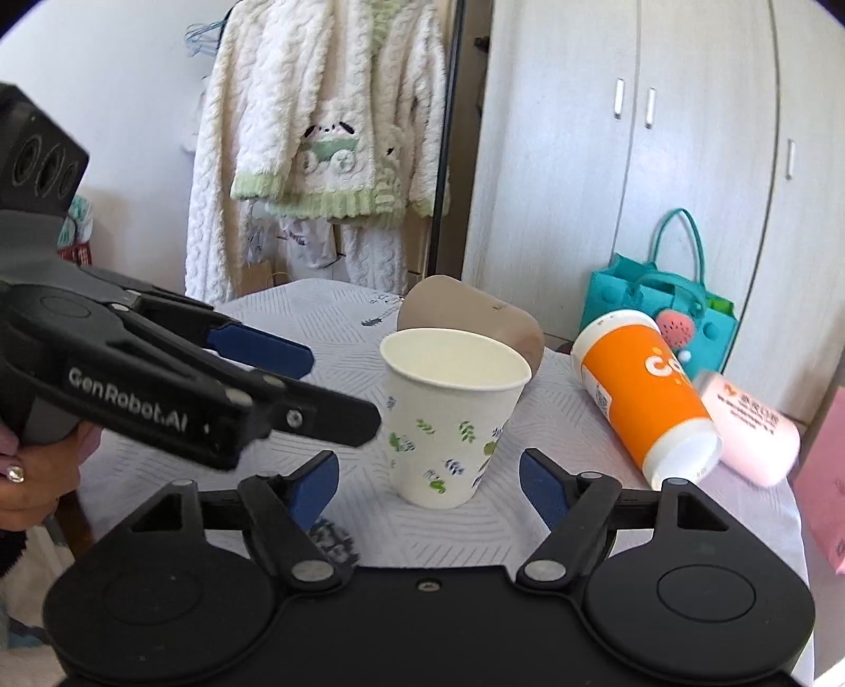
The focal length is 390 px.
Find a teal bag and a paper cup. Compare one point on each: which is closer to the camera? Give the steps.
Teal bag: pixel (629, 285), depth ≈ 62.6 cm
Paper cup: pixel (453, 384), depth ≈ 16.2 cm
Depths: 16.2 < 62.6
Answer: paper cup
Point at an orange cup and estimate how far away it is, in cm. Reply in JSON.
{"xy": [623, 361], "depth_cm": 26.3}
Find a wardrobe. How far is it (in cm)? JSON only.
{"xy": [623, 113], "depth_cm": 64.2}
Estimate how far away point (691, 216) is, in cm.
62.2
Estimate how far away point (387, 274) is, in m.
1.051
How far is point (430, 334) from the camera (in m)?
0.208
